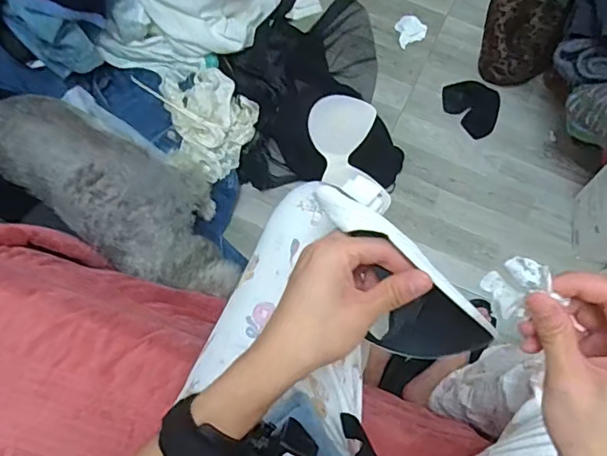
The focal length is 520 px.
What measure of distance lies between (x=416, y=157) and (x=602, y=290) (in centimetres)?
80.0

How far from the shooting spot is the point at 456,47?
1092 millimetres

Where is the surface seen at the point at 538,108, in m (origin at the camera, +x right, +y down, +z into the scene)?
(0.483, -0.245, 1.032)

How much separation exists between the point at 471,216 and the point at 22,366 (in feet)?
2.559

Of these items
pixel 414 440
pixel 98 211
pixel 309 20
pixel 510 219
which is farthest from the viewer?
pixel 309 20

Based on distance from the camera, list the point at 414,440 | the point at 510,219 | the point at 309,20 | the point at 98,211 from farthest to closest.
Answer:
the point at 309,20
the point at 510,219
the point at 98,211
the point at 414,440

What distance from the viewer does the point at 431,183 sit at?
1031mm

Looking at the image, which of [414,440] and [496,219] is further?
[496,219]

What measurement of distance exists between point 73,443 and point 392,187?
70.5 centimetres

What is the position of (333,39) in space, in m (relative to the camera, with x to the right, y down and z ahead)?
(0.068, -0.397, 1.120)

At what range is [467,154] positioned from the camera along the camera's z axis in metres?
1.035

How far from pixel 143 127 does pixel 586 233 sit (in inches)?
33.92

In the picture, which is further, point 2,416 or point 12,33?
point 12,33

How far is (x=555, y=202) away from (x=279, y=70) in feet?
2.032

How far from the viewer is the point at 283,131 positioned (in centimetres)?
107.3

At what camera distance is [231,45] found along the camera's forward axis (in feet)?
3.553

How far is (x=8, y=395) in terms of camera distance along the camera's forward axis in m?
0.580

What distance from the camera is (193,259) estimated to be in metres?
0.850

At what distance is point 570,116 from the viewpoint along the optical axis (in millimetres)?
836

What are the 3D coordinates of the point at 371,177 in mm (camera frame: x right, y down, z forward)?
(140, -99, 1040)

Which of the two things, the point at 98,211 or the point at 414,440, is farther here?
the point at 98,211

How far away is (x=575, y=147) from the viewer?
3.318 ft

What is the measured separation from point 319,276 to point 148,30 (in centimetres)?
85.8
